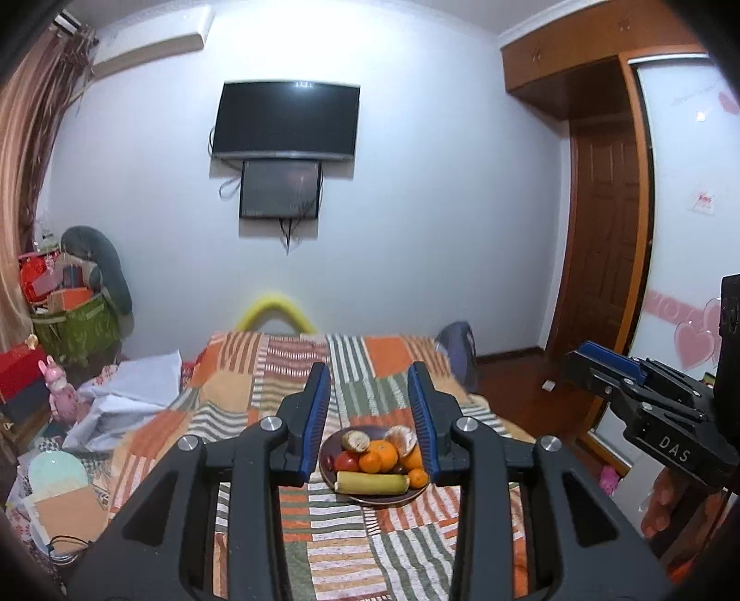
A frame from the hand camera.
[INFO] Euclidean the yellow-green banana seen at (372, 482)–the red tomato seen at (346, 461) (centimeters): 5.5
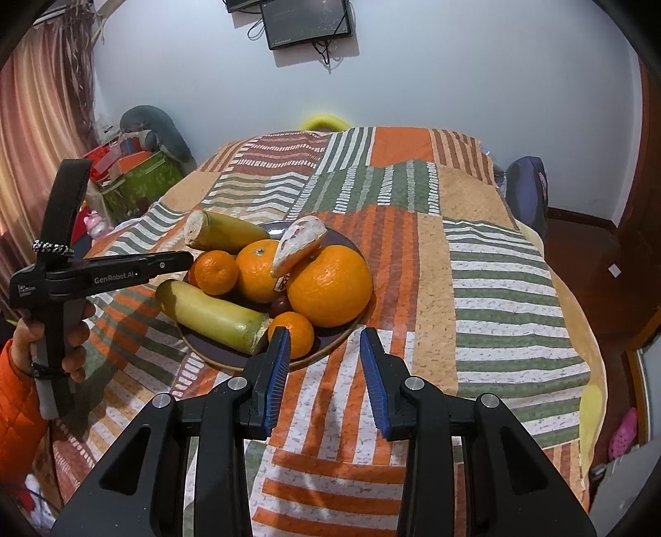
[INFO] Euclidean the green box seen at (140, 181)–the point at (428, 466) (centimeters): 165.4
